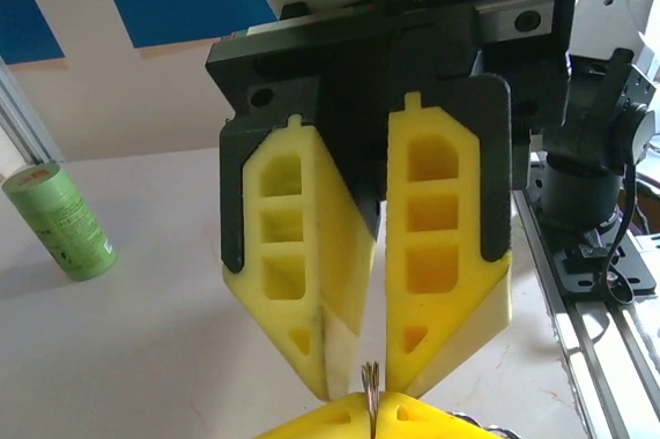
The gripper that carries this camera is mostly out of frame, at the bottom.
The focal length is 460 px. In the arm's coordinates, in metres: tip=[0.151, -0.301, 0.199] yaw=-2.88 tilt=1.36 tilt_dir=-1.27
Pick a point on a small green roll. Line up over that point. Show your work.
Small green roll: pixel (61, 221)
Spot straight below the gripper: below the picture
Offset right in the picture ≈ -0.302 m
Offset up in the picture ≈ 0.285 m
Picture right, in the arm's axes = (cos(yaw), sin(yaw)) = (cos(-2.88), sin(-2.88)) = (-0.966, -0.259)
Picture up, in the arm's axes = (-sin(yaw), cos(yaw)) = (0.259, -0.966)
Move = offset right * picture right + offset up * picture up = -0.302 * (-0.966, -0.259) + 0.285 * (0.259, -0.966) = (0.366, -0.197) m
Target = tip + move = (0.151, -0.301) + (0.366, -0.197) = (0.517, -0.498) m
Length of the move = sqrt(0.366^2 + (-0.197)^2) = 0.416 m
Lined up already (within 0.02 m)? 0.416 >= 0.02, so no
